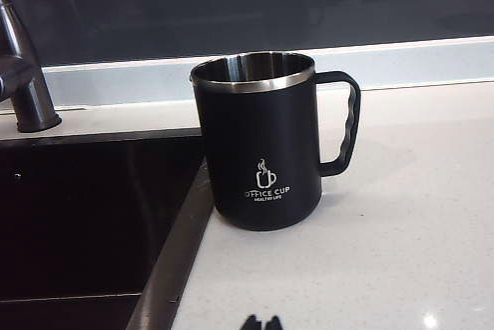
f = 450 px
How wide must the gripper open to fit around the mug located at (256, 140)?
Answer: It measures about 11.6 centimetres.
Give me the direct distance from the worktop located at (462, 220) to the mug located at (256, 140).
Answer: Best guess: 15.5 centimetres.
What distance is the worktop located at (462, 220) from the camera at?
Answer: That's 32.0 centimetres.
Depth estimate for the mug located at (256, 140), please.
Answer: It's roughly 28.9 centimetres from the lens.
